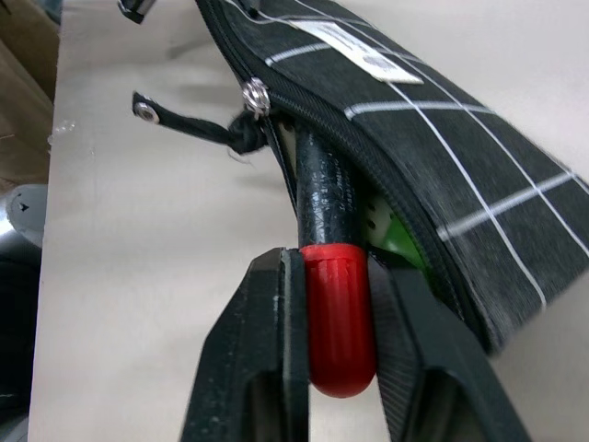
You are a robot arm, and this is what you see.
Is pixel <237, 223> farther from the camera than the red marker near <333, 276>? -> Yes.
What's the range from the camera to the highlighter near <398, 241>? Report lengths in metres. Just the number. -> 0.099
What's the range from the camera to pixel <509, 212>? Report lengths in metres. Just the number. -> 0.111
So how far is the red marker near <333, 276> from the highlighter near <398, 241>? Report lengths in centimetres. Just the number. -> 2.6
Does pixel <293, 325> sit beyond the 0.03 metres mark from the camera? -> Yes.
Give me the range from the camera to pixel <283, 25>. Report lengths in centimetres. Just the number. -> 13.9
